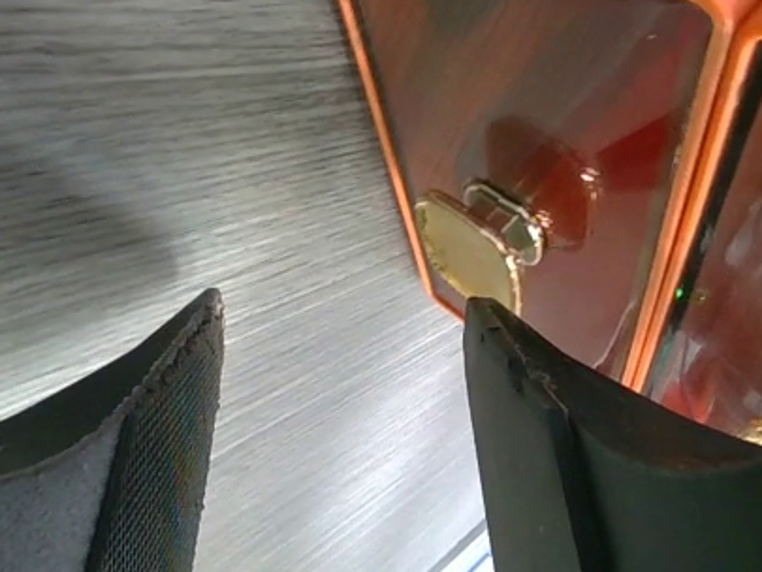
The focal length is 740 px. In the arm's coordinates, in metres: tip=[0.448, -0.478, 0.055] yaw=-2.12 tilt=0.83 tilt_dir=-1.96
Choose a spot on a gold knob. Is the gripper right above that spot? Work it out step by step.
Gold knob: at (480, 239)
Going straight down, the gripper lands at: (248, 233)
Offset right in the picture ≈ 0.021 m
Offset up in the picture ≈ 0.015 m
Picture right, in the arm's axes = (cos(yaw), sin(yaw)) = (cos(-2.12), sin(-2.12)) = (-0.522, -0.853)
Picture up, in the arm's axes = (-sin(yaw), cos(yaw)) = (0.853, -0.522)
Move = offset right × picture right + offset up × picture up = 0.021 × (-0.522, -0.853) + 0.015 × (0.853, -0.522) = (0.002, -0.026) m
Target = tip + move = (0.448, -0.478) + (0.002, -0.026) = (0.450, -0.504) m
Distance to move = √(0.002² + (-0.026)²) = 0.026 m
Lined up (within 0.02 m)? 0.026 ≥ 0.02, so no
